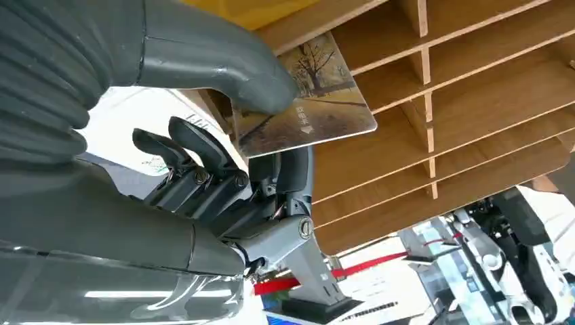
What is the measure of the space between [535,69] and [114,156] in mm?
309

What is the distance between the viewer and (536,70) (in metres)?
0.20

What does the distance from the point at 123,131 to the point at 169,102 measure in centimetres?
4.2

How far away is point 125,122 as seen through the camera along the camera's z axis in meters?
0.20

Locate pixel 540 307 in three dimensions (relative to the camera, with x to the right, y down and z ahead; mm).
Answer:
(1310, 739, 1509)

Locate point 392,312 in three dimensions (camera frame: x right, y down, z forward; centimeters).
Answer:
(245.7, 346.7, 682.9)

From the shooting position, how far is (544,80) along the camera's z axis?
0.20 m

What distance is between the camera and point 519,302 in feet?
4.83

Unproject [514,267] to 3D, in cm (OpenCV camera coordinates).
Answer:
(122.9, 55.5, 157.3)

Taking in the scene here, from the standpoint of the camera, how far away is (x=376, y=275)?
716.0 centimetres

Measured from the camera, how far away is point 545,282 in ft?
5.08

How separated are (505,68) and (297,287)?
1.36m

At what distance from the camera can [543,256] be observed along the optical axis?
5.251 feet

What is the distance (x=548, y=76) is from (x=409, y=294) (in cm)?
774.5

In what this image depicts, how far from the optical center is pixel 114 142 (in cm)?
20.7

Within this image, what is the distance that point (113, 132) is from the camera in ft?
0.65
